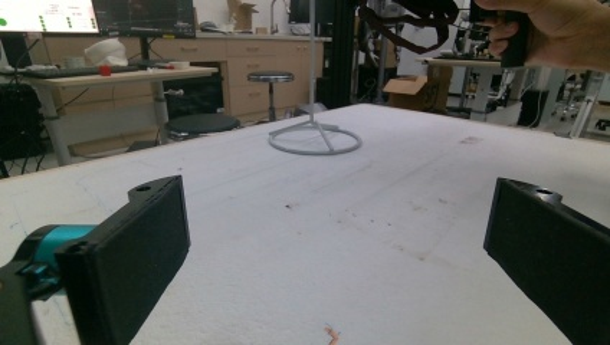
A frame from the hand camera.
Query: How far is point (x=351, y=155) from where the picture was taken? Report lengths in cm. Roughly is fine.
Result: Around 42 centimeters
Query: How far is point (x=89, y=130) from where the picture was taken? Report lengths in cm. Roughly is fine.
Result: Around 163 centimeters
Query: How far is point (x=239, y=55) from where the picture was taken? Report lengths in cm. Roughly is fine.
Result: Around 283 centimeters
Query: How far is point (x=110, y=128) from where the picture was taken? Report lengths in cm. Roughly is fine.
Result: Around 172 centimeters
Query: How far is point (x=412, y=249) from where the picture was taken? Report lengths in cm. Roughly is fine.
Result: Around 23 centimeters
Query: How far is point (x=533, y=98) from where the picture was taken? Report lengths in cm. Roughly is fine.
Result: Around 289 centimeters
